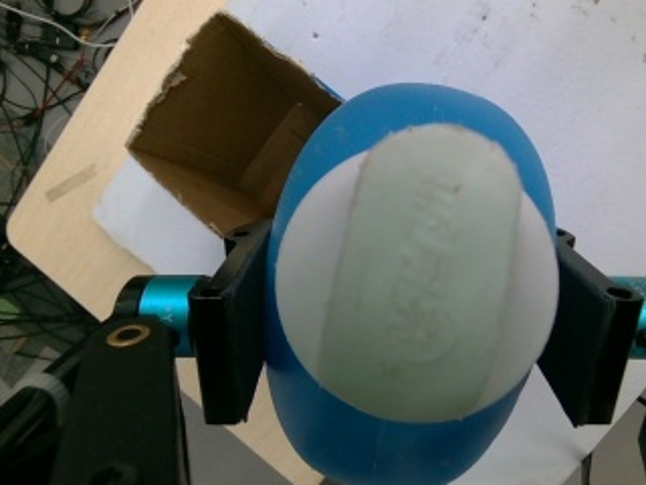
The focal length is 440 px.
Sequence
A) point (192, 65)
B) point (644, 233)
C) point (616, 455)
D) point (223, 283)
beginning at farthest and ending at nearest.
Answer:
point (616, 455)
point (644, 233)
point (192, 65)
point (223, 283)

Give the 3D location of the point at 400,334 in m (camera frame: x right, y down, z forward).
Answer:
(0.012, 0.014, 0.064)

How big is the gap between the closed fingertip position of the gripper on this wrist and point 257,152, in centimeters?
32.2

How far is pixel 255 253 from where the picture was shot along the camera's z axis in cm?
9.5

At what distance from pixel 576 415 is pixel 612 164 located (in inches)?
13.37

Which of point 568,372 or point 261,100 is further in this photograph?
point 261,100

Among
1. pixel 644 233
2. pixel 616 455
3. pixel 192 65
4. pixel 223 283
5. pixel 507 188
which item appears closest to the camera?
pixel 507 188

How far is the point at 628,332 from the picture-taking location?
7.4cm

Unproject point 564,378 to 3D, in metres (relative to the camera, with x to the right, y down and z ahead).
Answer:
(0.050, 0.028, 0.087)

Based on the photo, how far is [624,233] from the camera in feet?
1.131

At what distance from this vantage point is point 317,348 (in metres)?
0.069

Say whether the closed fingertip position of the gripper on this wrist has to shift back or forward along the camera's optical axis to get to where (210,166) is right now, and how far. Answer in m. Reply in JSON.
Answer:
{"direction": "forward", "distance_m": 0.247}

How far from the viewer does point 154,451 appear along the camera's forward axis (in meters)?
0.052

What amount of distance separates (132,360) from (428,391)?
0.146 feet

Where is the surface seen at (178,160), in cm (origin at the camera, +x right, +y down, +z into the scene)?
(-10.1, -5.8, 31.8)

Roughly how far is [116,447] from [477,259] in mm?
52

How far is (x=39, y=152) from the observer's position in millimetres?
1339

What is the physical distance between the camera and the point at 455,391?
0.215ft

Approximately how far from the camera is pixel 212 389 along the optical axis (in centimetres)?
8.4

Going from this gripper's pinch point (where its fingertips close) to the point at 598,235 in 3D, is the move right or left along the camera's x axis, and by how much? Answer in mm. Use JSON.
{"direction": "right", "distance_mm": 213}

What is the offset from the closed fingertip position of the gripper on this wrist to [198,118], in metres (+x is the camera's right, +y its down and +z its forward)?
(-0.102, -0.092, 0.192)

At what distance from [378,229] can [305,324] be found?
20mm

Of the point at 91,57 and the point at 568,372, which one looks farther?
the point at 91,57

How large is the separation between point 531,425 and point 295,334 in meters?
0.374

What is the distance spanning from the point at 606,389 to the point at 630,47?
37.7 centimetres

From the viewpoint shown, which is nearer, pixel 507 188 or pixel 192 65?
pixel 507 188

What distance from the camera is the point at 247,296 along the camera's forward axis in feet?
0.287
